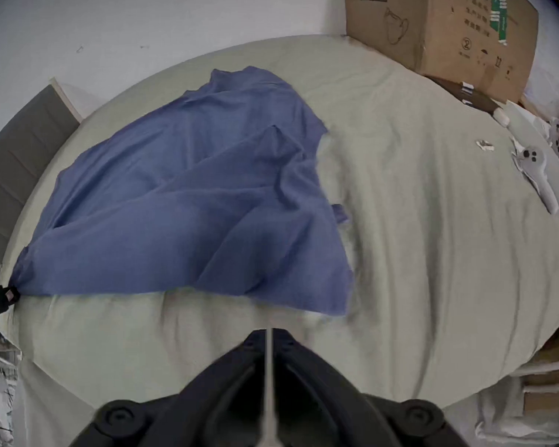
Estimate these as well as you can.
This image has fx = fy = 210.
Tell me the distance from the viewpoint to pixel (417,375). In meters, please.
~0.100 m
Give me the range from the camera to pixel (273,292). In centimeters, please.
~14.3 cm
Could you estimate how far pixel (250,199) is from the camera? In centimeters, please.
~18.9 cm
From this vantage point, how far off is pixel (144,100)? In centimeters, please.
~48.9 cm
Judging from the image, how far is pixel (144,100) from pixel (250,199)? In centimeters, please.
~60.9 cm
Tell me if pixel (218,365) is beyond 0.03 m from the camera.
Yep
